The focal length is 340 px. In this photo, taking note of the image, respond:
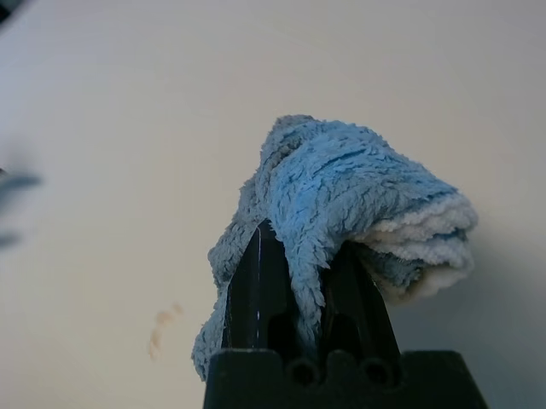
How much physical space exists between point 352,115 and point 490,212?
0.145 m

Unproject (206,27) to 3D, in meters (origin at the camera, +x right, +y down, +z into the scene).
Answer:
(-0.091, -0.259, 0.489)

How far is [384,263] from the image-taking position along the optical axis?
112mm

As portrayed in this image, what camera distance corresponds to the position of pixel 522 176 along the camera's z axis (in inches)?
9.53

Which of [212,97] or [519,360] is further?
[212,97]

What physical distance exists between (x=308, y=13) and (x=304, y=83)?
12.2 cm

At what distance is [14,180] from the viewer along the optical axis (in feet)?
1.544

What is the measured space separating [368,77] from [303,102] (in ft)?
0.224

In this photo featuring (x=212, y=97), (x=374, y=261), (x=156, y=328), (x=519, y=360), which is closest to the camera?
(x=374, y=261)

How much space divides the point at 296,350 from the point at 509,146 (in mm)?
261

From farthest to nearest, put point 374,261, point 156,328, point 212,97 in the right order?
point 212,97, point 156,328, point 374,261

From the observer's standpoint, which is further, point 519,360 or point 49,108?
point 49,108

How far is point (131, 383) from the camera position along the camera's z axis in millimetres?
267

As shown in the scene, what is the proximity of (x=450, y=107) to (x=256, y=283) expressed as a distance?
0.278 m

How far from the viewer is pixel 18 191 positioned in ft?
1.487

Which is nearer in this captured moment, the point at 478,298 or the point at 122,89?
the point at 478,298

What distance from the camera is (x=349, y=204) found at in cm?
9.0

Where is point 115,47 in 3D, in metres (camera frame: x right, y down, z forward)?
(-0.258, -0.265, 0.561)

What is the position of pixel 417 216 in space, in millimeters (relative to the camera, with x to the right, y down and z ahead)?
(42, 3, 94)

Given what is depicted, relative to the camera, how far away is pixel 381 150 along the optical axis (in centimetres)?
10.3

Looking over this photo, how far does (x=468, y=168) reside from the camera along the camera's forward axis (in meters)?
0.258

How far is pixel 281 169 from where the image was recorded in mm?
113

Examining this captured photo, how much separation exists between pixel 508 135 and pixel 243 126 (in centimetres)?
23.9
